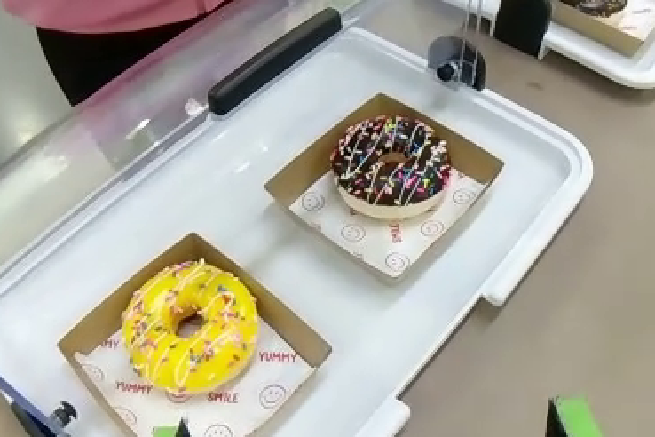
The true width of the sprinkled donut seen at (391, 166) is 9 cm.
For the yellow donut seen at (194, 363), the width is 9 cm.
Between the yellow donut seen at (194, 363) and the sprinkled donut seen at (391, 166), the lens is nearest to the yellow donut.
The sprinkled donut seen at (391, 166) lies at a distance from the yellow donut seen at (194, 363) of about 21 cm.
